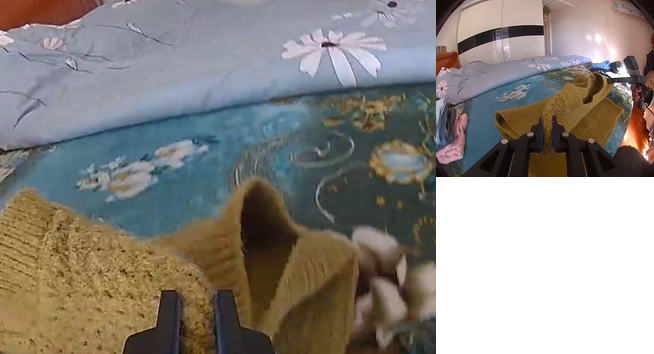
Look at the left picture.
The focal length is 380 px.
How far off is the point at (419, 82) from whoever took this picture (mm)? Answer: 526 mm
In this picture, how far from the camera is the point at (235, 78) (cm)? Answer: 63.4 cm
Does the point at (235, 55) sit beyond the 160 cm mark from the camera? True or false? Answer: False
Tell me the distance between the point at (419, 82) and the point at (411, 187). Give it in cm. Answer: 28.5 cm
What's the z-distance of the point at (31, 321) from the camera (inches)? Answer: 5.9 in
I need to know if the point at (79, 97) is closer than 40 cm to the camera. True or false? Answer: False
